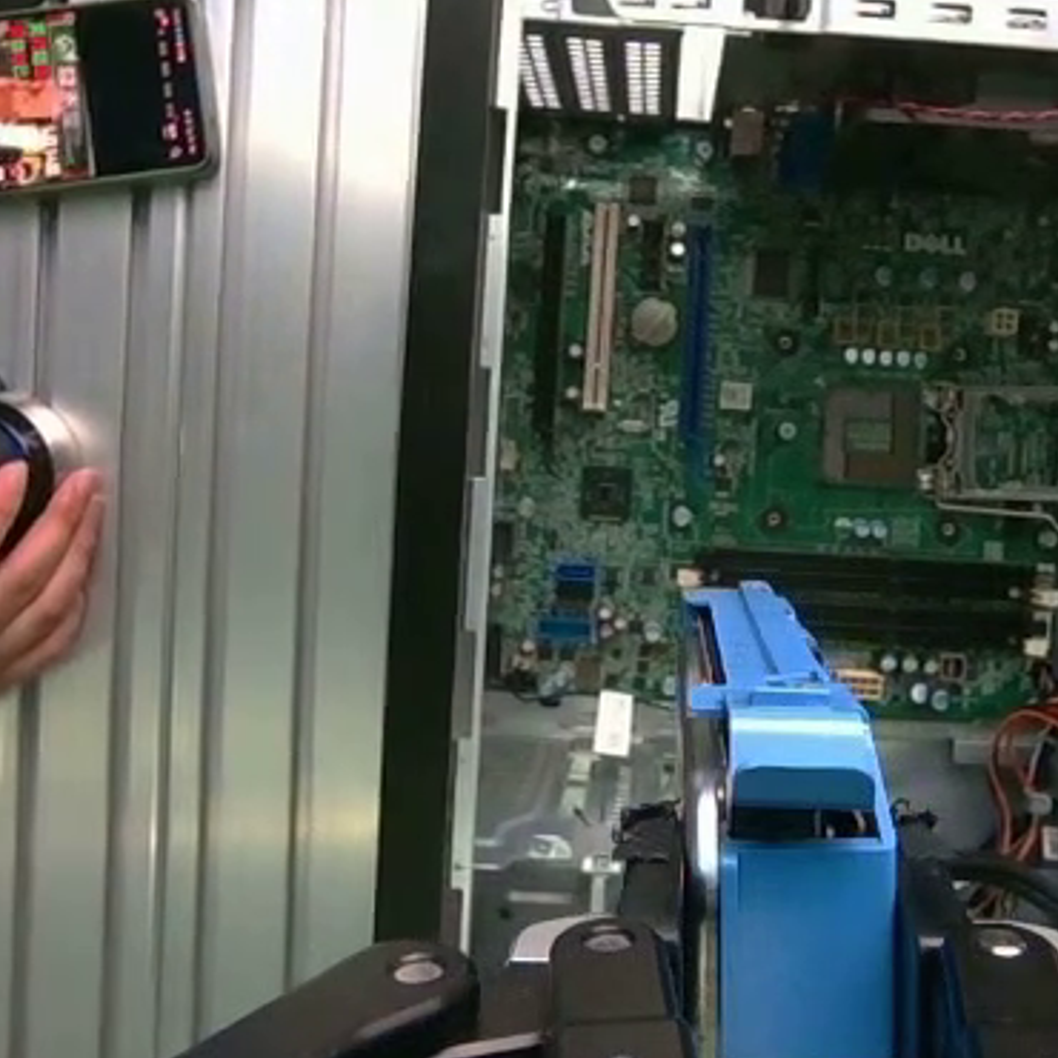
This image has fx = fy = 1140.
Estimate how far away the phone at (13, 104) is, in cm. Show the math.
Real span ≈ 7.7 cm
Opposite edges: (3, 14), (24, 193)
Apparent span = sqrt((24 - 3)^2 + (193 - 14)^2) = 180 px
Distance from the camera = focal length * real span / apparent span = 1140 * 7.7 / 180 = 48.8 cm
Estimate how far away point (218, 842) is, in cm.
48.8
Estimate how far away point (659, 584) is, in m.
0.478
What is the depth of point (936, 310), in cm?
48.2
